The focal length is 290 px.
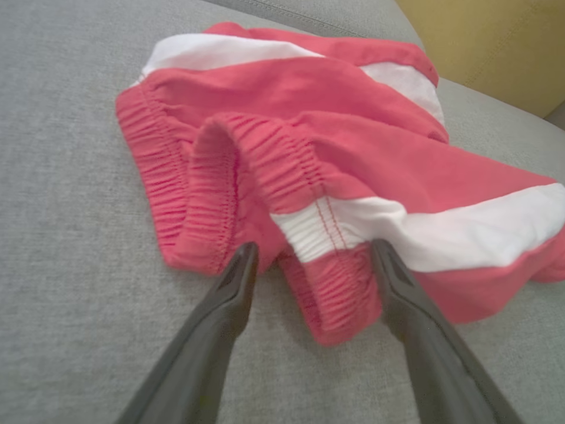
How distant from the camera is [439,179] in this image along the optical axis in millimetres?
126

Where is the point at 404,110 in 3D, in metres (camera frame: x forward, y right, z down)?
(0.145, 0.063, -0.053)

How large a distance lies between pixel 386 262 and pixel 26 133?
161 mm

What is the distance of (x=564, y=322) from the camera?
0.547ft

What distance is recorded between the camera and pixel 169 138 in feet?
0.402

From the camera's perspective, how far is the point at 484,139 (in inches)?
10.59

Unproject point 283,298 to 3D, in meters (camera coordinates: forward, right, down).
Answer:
(0.125, 0.000, 0.038)

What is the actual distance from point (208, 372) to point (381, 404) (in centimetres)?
8.9

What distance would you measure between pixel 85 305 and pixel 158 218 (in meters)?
0.039

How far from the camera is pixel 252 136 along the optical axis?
9.4cm

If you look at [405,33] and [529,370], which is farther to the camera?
[405,33]

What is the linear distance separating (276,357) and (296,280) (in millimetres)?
31

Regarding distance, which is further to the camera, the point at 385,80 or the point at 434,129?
the point at 385,80

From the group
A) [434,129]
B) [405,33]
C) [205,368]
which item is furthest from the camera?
[405,33]

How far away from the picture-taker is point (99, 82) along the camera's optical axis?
0.540 ft

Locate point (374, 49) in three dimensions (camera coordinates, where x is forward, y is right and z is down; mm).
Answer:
(167, 54, -95)

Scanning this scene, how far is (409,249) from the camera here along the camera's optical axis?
0.100 metres

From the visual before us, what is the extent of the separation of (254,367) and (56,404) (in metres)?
0.062

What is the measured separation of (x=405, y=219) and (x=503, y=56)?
595mm

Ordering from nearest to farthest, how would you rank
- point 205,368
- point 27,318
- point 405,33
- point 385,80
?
point 205,368
point 27,318
point 385,80
point 405,33

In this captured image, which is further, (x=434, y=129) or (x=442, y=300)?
(x=434, y=129)

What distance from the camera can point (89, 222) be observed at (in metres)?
0.121

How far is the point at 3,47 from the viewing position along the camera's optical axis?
163 mm
